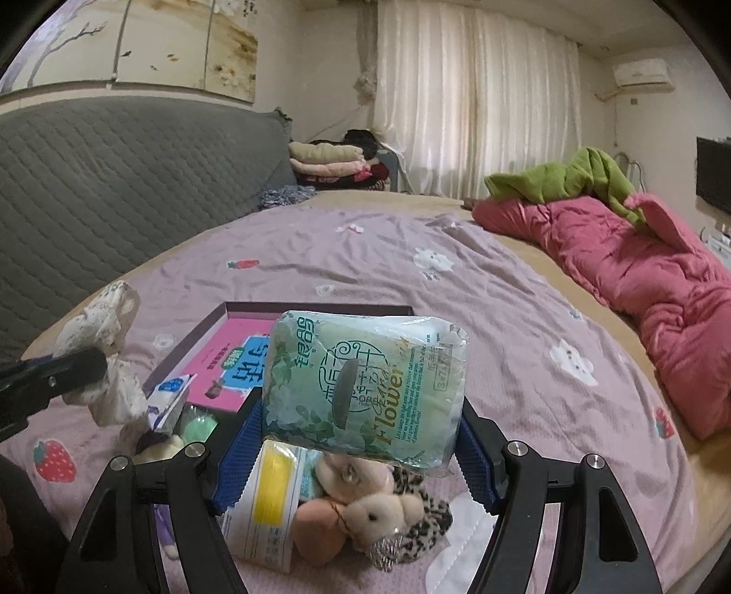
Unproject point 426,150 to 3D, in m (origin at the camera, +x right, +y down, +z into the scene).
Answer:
(0.588, -1.413, 2.479)

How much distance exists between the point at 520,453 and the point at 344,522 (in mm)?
126

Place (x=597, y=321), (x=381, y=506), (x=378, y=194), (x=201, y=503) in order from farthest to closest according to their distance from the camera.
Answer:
(x=378, y=194)
(x=597, y=321)
(x=381, y=506)
(x=201, y=503)

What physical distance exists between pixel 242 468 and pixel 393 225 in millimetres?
880

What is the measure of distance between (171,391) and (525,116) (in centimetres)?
321.5

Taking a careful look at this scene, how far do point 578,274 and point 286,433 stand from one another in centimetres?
82.8

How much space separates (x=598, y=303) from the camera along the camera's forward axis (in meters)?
0.535

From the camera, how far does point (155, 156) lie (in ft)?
2.161

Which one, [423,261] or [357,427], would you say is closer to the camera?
[357,427]

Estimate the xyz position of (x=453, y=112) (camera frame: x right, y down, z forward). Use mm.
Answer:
(835, -1767, 2245)

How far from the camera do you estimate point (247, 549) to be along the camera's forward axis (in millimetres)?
130

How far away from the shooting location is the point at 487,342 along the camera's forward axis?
373 mm

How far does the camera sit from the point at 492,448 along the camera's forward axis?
0.238 ft

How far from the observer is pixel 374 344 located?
0.096m

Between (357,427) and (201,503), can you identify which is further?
(357,427)

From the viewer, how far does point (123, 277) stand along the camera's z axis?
554 mm

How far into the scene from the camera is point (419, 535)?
144 mm

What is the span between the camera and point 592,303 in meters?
0.532

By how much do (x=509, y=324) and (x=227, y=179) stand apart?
1189mm

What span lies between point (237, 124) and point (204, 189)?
46.5cm

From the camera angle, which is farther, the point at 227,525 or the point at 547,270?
the point at 547,270

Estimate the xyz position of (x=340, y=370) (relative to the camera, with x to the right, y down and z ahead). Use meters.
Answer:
(-0.008, 0.025, 0.095)

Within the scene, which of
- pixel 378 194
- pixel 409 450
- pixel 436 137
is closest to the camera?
pixel 409 450
